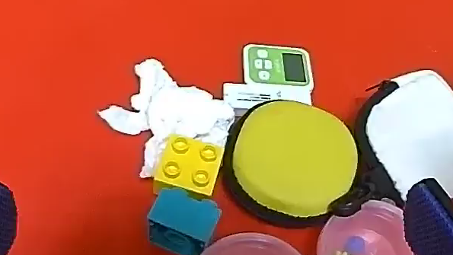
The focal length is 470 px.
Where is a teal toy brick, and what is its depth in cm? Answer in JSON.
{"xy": [181, 220], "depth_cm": 21.2}
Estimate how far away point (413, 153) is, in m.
0.253
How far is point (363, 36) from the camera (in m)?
0.359
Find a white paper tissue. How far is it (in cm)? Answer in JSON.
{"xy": [168, 110], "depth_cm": 27.3}
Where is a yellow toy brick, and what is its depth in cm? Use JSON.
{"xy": [189, 165], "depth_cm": 24.6}
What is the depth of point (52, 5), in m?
0.349
